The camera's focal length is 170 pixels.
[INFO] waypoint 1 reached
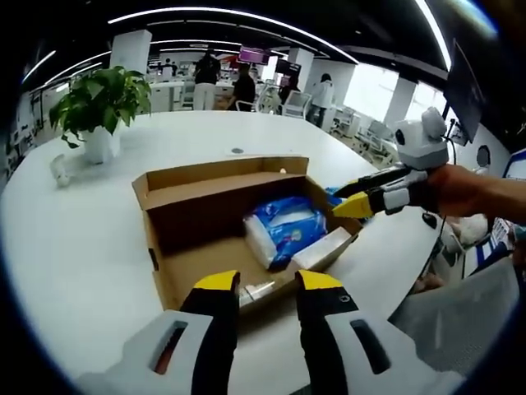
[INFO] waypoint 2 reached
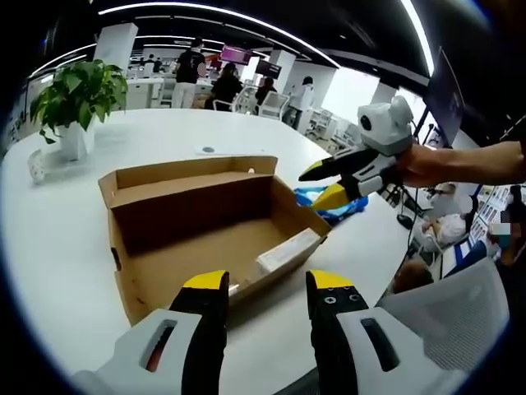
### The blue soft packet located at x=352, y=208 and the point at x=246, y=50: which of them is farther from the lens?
the point at x=246, y=50

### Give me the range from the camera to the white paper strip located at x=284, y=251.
0.23 m

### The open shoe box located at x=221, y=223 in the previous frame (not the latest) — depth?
0.28 m

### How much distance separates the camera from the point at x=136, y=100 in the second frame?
1.87 m

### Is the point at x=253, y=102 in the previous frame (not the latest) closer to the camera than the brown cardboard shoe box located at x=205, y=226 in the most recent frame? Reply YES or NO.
NO

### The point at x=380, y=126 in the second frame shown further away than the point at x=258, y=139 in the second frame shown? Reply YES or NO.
NO

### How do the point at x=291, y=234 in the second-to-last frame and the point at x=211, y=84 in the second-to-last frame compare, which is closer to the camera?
the point at x=291, y=234 in the second-to-last frame

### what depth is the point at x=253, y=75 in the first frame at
2.51 m

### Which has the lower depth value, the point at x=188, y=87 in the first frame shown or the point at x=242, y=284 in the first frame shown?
the point at x=242, y=284 in the first frame shown

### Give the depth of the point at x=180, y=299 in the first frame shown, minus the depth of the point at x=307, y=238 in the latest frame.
-0.07 m

